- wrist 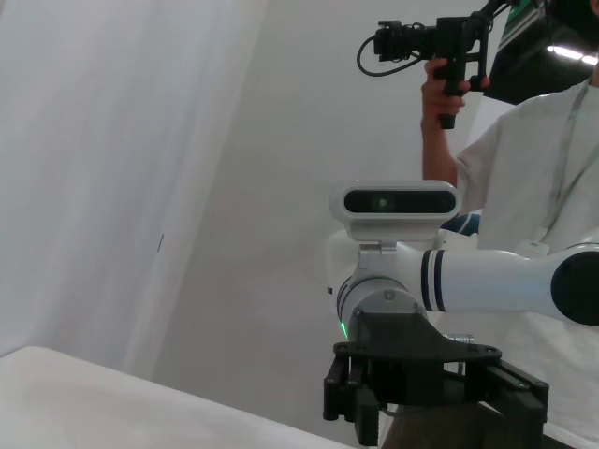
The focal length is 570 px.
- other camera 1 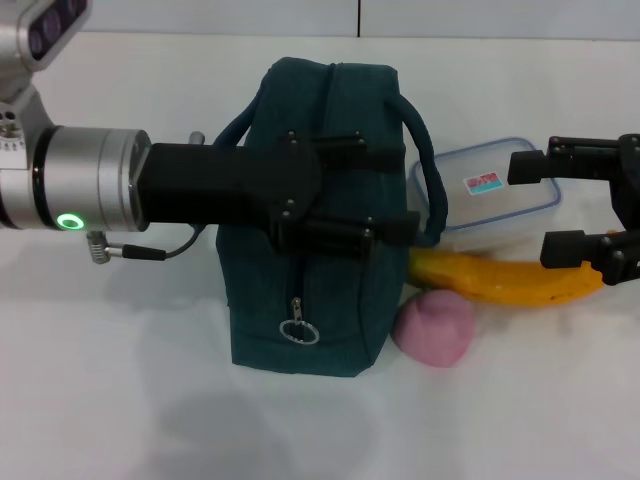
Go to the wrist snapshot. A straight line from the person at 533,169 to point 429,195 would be 513 mm long.
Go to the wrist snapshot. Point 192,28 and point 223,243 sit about 680 mm from each other.
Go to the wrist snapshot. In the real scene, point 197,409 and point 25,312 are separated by 260 mm, point to point.
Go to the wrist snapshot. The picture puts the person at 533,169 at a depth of 918 mm.
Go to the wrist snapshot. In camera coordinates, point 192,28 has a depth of 1026 mm.
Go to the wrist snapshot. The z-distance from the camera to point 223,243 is 1574 mm.
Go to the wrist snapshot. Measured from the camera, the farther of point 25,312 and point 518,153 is point 518,153.
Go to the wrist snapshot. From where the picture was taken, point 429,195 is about 485 mm away.
